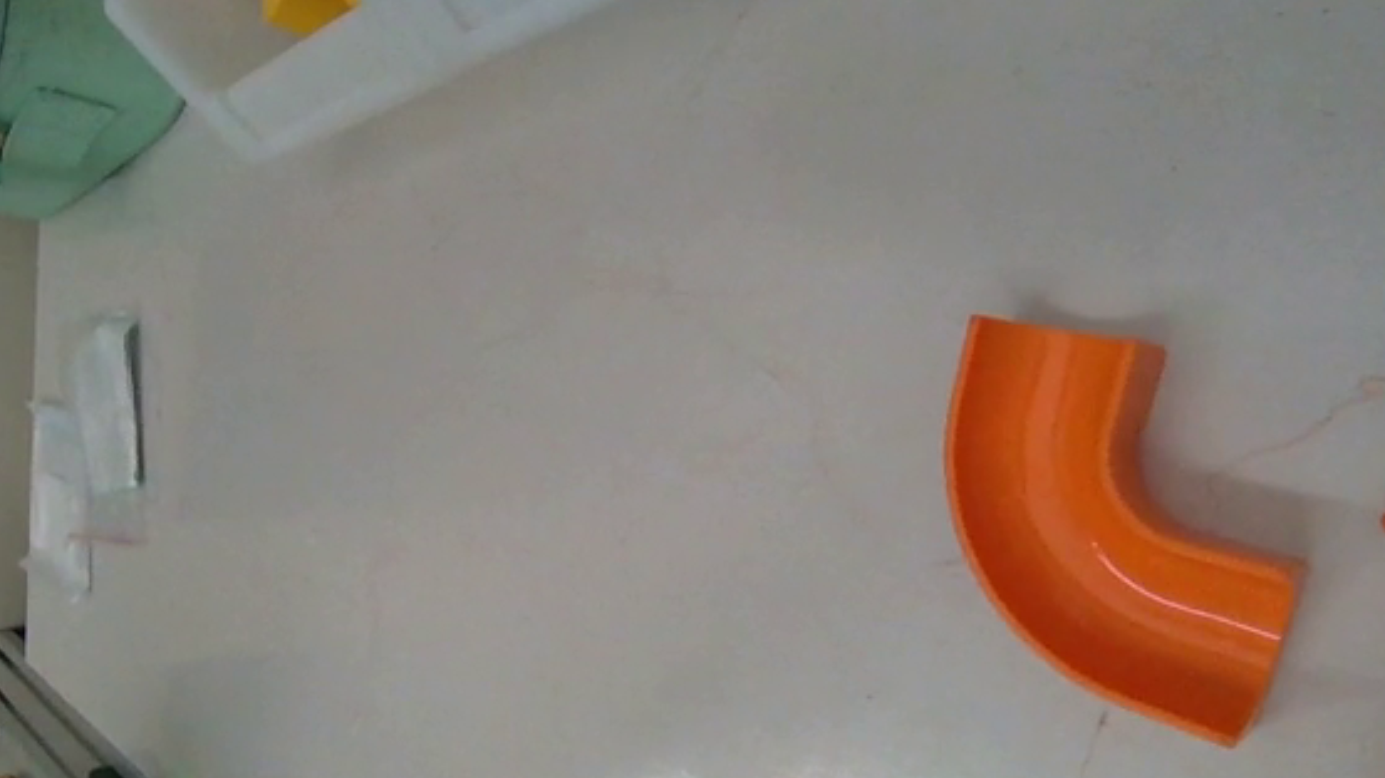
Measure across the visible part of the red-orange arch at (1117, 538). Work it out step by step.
True size ≈ 8.7 cm
Endpoints: (974, 317), (1244, 732)
Size in pixels = √((1244 − 974)² + (732 − 317)²) = 495 px
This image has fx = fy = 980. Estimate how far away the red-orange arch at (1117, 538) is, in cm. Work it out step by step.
Depth = focal length × true size / size in pixels = 980 × 8.7 / 495 = 17.2 cm
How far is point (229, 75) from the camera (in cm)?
34.2
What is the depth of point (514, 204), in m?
0.305
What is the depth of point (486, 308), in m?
0.315
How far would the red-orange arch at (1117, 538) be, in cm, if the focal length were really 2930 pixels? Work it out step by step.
Depth = focal length × true size / size in pixels = 2930 × 8.7 / 495 = 51.5 cm
